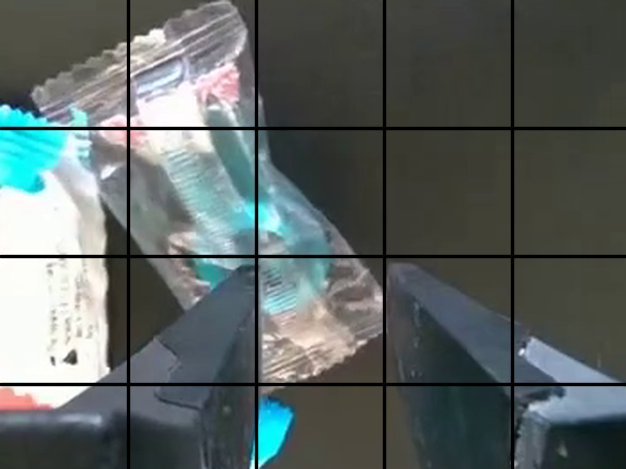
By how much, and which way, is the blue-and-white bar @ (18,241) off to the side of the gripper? 0.057 m to the left.
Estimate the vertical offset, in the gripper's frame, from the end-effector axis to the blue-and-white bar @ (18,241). 0.010 m up.
